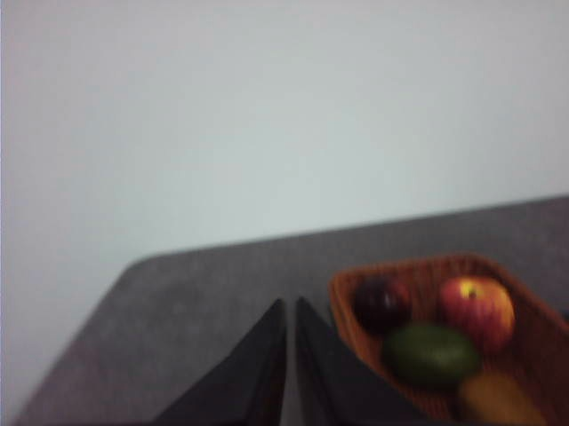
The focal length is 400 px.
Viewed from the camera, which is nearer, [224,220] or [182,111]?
[182,111]

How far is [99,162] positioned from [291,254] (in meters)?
0.37

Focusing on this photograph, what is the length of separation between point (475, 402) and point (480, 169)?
0.56 m

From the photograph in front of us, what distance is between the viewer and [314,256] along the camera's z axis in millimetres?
681

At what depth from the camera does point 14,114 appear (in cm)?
65.8

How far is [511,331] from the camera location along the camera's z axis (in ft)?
1.24

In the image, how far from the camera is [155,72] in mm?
655

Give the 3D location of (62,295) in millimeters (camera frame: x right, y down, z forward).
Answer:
(-436, 156, 776)

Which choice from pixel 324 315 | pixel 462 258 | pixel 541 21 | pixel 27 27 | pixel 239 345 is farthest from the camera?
pixel 541 21

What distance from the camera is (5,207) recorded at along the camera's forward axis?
27.90 inches

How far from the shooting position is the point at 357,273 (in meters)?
0.49

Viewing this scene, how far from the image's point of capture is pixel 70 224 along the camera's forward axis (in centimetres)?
73.1

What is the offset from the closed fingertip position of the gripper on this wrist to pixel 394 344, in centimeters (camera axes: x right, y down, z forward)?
(9.3, 9.0, 24.5)

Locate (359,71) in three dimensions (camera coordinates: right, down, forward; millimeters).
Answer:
(115, -240, 683)

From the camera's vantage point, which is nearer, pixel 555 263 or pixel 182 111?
pixel 555 263

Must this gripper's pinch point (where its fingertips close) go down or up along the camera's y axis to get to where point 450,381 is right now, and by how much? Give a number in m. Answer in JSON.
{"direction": "down", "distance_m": 0.111}

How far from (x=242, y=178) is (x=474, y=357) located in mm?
492

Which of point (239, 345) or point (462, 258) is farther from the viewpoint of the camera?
point (462, 258)

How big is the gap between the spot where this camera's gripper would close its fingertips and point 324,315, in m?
0.41

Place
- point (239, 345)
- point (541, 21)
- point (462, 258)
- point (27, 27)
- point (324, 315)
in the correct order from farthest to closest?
1. point (541, 21)
2. point (27, 27)
3. point (324, 315)
4. point (462, 258)
5. point (239, 345)

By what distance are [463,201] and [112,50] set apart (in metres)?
0.67

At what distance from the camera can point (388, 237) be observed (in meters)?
0.71

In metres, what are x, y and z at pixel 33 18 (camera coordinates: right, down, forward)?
(-0.393, -0.299, 0.614)

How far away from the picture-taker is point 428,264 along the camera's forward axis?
48.4 cm

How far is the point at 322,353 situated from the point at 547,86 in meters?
0.82

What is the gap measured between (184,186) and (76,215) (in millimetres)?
200

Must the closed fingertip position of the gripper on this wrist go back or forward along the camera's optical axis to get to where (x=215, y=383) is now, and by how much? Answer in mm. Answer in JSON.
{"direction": "back", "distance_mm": 46}
